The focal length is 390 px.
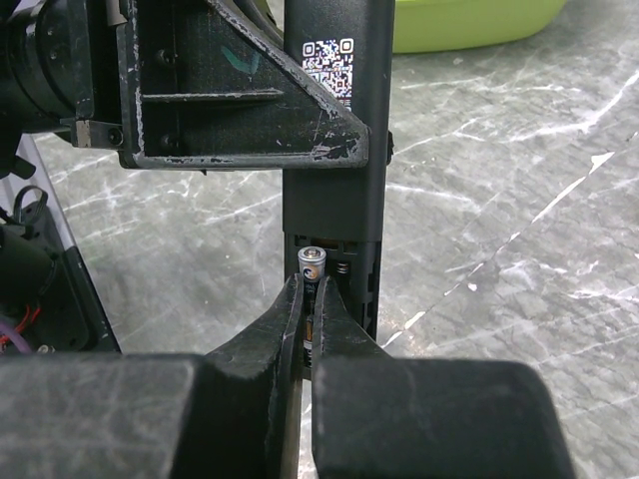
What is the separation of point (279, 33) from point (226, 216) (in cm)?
23.4

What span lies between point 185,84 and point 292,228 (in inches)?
2.62

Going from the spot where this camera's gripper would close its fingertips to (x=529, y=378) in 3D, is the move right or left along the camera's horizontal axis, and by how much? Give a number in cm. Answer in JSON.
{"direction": "right", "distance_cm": 2.2}

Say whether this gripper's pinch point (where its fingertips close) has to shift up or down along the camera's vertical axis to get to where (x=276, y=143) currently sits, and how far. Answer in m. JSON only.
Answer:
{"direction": "up", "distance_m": 0.051}

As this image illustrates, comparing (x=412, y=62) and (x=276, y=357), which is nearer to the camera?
(x=276, y=357)

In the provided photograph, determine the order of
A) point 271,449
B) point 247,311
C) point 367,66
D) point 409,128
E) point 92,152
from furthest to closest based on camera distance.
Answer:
point 92,152 > point 409,128 > point 247,311 > point 367,66 > point 271,449

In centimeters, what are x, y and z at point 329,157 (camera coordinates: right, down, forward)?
(0.1, -2.6, 12.9)

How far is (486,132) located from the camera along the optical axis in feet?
1.21

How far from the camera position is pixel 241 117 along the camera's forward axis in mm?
139

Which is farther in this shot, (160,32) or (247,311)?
(247,311)

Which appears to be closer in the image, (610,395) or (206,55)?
(206,55)

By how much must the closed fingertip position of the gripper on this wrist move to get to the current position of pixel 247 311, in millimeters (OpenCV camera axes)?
(-61, 43, 176)

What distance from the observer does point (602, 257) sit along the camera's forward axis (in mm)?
291

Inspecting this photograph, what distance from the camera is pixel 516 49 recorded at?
1.350 ft

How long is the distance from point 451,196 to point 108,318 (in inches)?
12.71

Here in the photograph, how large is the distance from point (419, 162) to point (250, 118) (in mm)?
255

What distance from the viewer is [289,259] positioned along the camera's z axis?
0.502 feet

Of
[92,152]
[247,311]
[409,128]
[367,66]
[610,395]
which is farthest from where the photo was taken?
[92,152]

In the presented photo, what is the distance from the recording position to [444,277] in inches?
12.08

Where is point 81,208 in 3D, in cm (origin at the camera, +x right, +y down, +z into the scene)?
(-26.5, -3.2, 42.1)

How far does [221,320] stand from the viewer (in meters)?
0.33

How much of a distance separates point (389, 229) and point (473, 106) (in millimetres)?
160

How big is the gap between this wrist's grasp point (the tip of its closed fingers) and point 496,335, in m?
0.19

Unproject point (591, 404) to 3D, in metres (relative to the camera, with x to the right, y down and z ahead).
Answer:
(0.169, 0.107, 0.248)

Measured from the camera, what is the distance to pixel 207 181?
40.4 cm

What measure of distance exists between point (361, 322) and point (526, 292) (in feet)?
0.65

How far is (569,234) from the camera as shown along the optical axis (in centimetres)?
30.5
